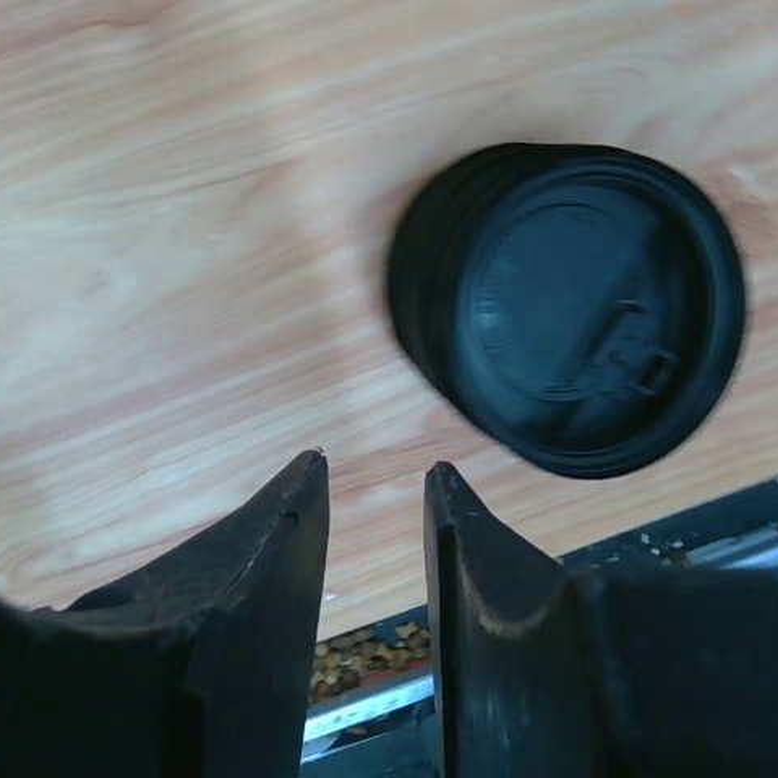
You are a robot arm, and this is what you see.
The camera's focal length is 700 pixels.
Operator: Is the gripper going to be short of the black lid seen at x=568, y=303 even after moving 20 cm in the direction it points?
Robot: No.
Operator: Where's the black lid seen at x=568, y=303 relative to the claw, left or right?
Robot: Right.
